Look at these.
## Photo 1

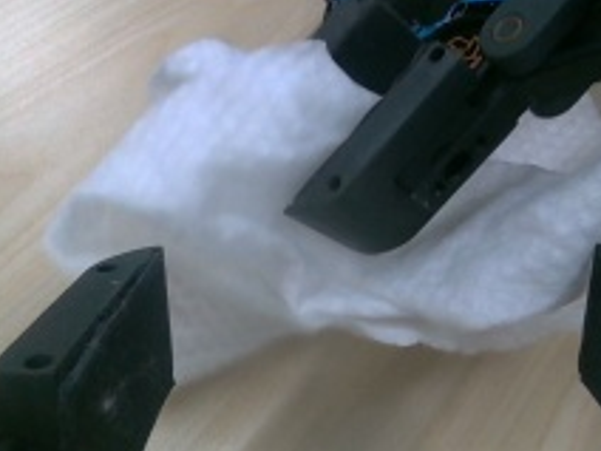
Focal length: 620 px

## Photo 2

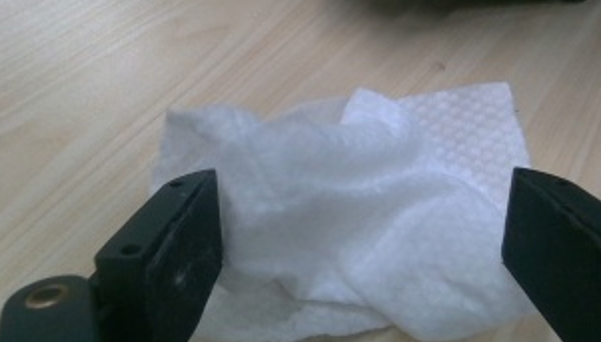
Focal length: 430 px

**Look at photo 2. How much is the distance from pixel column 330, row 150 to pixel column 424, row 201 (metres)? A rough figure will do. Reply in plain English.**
Estimated: 0.03 m.

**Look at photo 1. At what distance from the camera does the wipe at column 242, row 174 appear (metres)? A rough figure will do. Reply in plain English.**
0.09 m.

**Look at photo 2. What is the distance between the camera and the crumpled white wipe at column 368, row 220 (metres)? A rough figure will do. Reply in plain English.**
That's 0.10 m.

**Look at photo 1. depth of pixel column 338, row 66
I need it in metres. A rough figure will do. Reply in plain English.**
0.10 m from the camera.

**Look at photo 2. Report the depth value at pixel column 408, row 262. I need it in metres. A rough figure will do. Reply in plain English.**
That's 0.10 m.

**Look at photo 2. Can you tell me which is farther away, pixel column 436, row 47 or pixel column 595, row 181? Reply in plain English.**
The farther one is pixel column 436, row 47.

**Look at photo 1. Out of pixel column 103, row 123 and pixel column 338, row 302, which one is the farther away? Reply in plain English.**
Pixel column 103, row 123 is farther.

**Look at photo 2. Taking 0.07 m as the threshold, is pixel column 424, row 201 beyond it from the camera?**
yep

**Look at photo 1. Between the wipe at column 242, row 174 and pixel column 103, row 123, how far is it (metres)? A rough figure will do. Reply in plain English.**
I get 0.12 m.

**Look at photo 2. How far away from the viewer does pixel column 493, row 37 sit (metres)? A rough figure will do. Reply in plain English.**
0.19 m from the camera.

